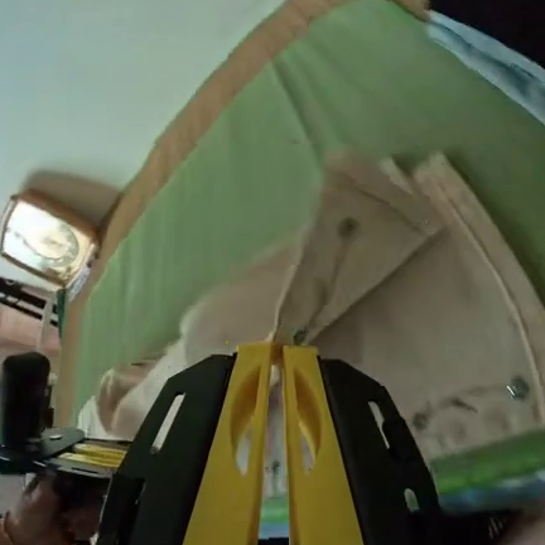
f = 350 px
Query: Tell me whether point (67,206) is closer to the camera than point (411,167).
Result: no
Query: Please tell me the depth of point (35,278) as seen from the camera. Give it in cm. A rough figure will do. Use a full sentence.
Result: Along the camera's viewing axis, point (35,278) is 174 cm out.
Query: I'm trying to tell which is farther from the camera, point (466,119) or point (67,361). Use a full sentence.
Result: Of point (466,119) and point (67,361), the more remote from the camera is point (67,361).
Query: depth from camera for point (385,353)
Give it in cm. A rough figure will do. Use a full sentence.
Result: The depth of point (385,353) is 37 cm.
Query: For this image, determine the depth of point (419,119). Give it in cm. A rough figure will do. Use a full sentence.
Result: The estimated depth of point (419,119) from the camera is 48 cm.
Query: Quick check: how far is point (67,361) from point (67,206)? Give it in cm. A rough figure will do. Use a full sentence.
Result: The straight-line distance between point (67,361) and point (67,206) is 73 cm.
